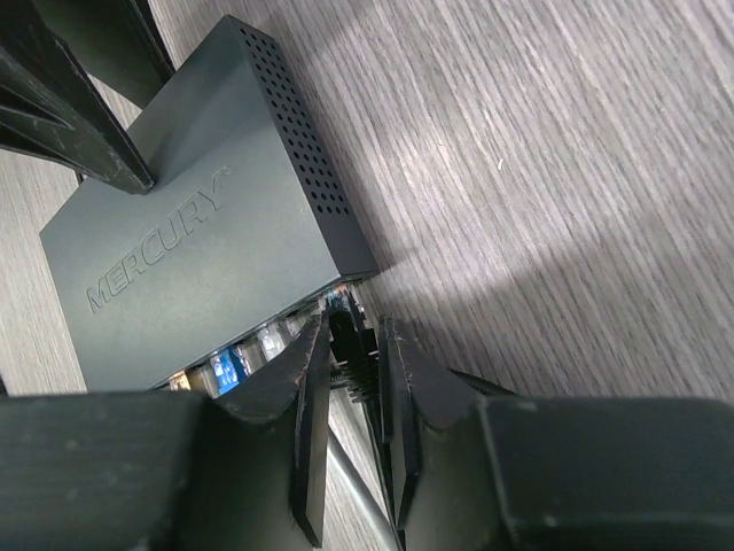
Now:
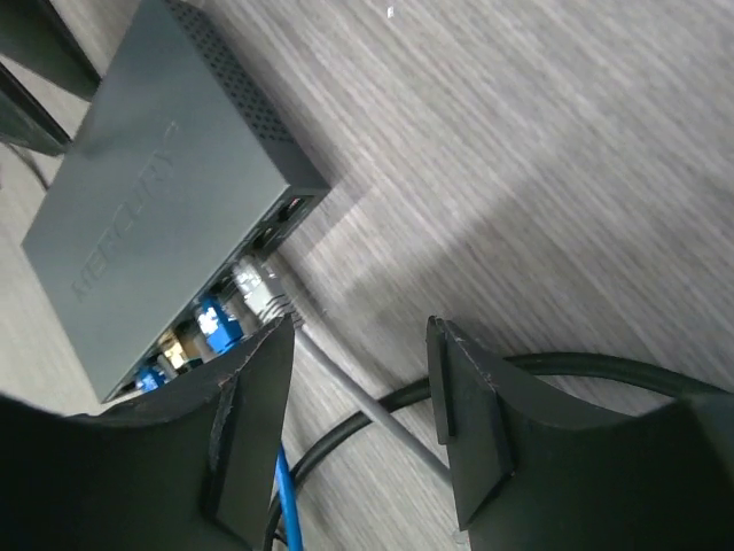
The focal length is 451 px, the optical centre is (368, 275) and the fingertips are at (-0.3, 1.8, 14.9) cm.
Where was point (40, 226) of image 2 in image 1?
[64, 220]
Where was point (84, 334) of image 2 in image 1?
[90, 348]
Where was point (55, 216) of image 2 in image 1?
[82, 215]
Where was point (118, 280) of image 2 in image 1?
[137, 309]
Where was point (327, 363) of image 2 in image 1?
[348, 471]
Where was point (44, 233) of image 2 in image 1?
[66, 228]
